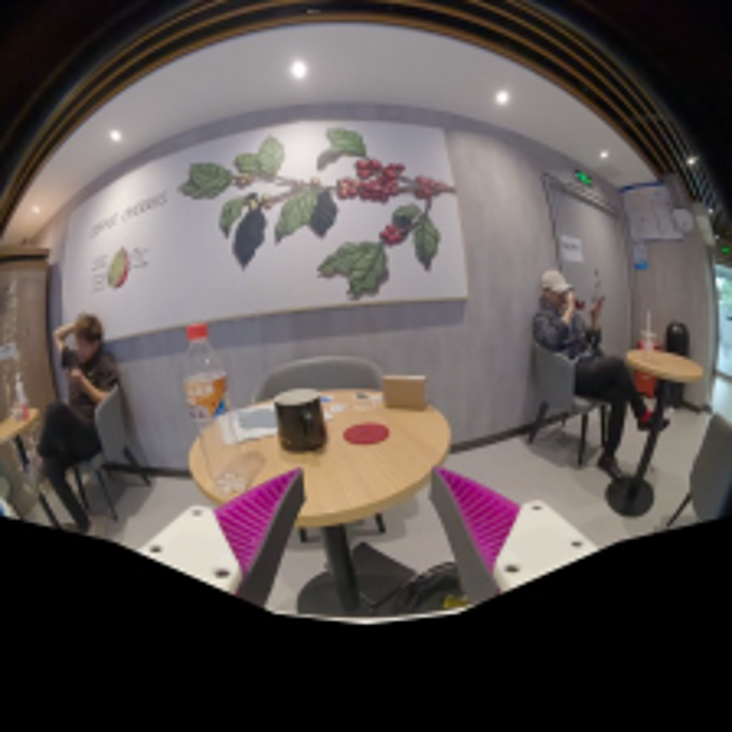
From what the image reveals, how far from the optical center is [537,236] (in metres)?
1.666

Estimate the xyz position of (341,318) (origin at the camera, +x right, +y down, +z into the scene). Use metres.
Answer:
(-0.137, -0.253, 1.560)

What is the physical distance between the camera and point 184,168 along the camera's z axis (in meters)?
1.177

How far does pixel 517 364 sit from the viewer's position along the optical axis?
1.814 m

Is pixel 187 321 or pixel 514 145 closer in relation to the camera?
pixel 187 321

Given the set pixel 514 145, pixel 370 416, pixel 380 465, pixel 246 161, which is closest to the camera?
pixel 380 465

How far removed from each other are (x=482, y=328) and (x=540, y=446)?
3.231 feet

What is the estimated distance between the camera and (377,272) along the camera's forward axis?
1509 mm

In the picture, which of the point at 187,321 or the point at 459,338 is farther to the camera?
the point at 459,338

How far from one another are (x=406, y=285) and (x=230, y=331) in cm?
102.3

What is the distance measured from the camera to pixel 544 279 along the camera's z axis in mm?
1544

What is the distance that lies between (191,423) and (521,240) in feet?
8.255

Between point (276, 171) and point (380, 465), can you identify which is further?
point (276, 171)

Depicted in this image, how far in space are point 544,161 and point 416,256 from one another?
164.8cm

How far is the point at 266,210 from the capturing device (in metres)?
1.344

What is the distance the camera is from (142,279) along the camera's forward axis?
50.23 inches

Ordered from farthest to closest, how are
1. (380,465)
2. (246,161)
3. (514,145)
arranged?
(514,145)
(246,161)
(380,465)

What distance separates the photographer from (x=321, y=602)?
2.441 feet

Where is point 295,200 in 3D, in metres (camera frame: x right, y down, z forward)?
(-0.389, -0.903, 1.359)

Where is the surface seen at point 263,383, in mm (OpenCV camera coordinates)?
(-484, 91, 1281)

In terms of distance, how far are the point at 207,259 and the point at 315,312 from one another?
2.308 ft

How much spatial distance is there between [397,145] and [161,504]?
269.3cm

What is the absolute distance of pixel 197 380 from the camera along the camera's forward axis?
1.027 ft
